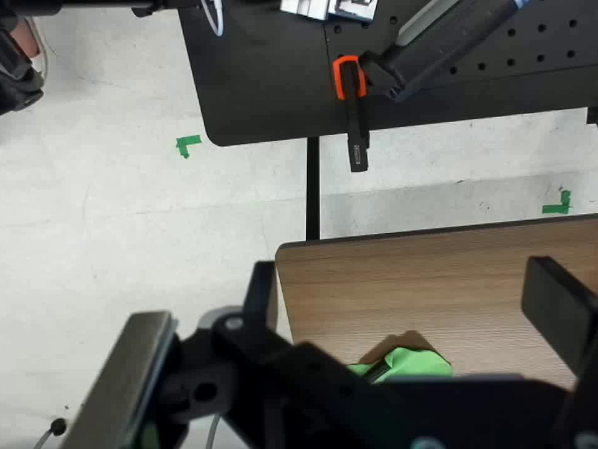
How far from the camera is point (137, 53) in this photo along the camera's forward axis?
1395 mm

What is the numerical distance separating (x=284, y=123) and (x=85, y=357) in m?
1.838

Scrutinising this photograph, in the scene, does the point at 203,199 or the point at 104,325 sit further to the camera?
the point at 104,325

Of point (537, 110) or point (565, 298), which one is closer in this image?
point (565, 298)

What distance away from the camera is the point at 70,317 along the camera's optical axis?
6.273 ft

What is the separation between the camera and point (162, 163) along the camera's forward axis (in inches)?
60.59

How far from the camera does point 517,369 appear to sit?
2.108ft

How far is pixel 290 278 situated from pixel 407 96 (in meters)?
0.306

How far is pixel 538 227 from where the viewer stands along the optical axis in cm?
56.0

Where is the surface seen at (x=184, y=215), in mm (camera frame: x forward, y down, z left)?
(1613, -31, 396)

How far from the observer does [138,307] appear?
6.003 ft

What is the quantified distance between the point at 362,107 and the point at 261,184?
1.034 meters

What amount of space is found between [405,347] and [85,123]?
1.308 meters

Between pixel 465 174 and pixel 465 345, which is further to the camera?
pixel 465 174

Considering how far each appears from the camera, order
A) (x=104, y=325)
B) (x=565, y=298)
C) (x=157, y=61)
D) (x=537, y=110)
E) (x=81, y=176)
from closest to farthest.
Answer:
(x=565, y=298)
(x=537, y=110)
(x=157, y=61)
(x=81, y=176)
(x=104, y=325)

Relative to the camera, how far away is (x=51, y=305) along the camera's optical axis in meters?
1.904

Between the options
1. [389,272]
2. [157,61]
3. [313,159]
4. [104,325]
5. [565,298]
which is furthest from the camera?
[104,325]

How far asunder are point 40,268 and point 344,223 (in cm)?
120.5

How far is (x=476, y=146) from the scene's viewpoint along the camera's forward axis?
1296 mm

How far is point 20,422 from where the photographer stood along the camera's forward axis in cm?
227.0

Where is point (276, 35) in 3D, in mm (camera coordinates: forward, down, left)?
(503, -207, 24)

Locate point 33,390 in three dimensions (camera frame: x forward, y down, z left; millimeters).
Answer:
(2148, 751, 1197)

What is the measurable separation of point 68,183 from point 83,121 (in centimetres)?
24.7
